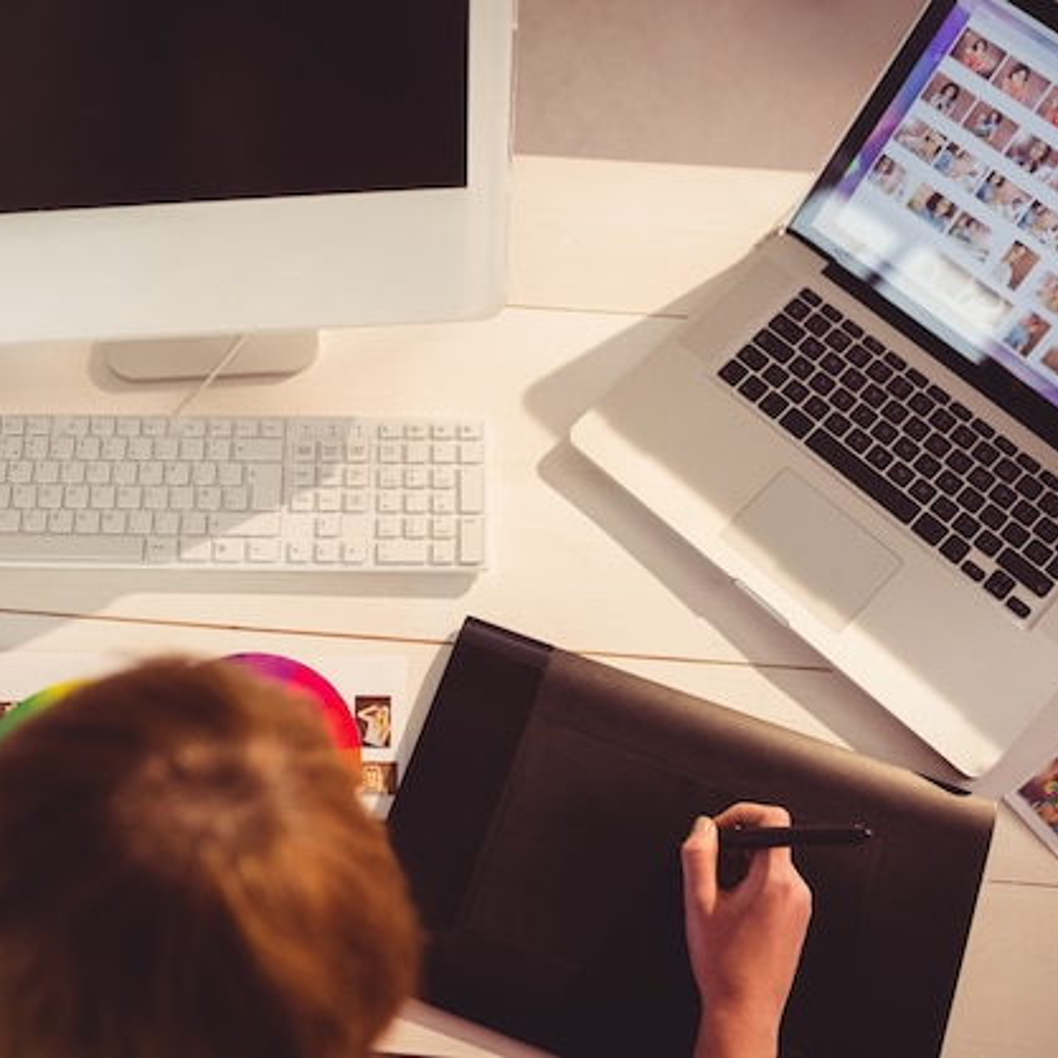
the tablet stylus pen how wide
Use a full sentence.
A grasp on the tablet stylus pen requires a jaw opening of about 0.01 m.
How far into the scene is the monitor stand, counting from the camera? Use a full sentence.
The camera sees the monitor stand at a depth of 1.31 m.
